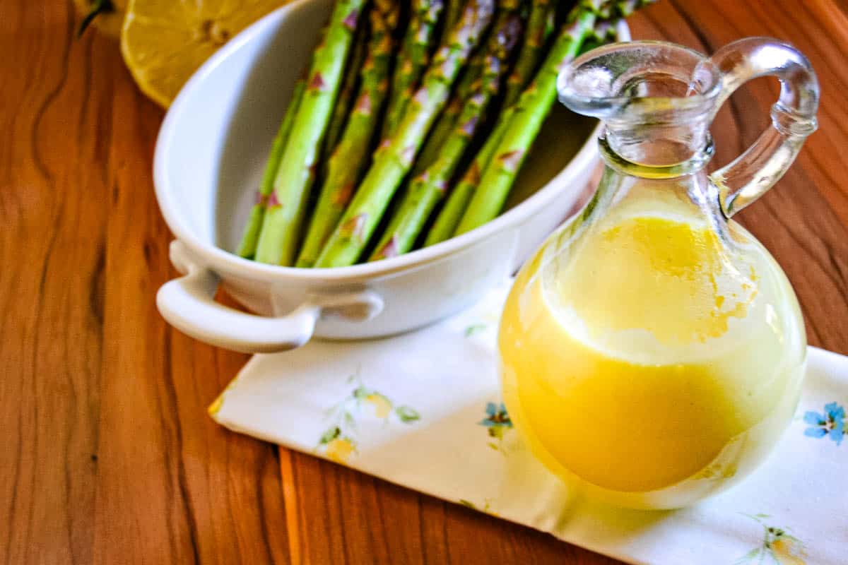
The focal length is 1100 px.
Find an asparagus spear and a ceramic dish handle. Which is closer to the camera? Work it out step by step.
Asparagus spear: at (451, 147), depth ~ 43.4 cm
Ceramic dish handle: at (242, 326), depth ~ 35.2 cm
Depths: 35.2 < 43.4
Answer: ceramic dish handle
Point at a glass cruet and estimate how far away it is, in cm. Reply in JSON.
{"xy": [661, 284], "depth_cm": 30.1}
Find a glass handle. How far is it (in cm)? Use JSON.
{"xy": [784, 117], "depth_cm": 28.5}
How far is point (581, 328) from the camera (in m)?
0.306
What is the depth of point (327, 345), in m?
0.417
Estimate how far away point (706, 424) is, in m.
0.301
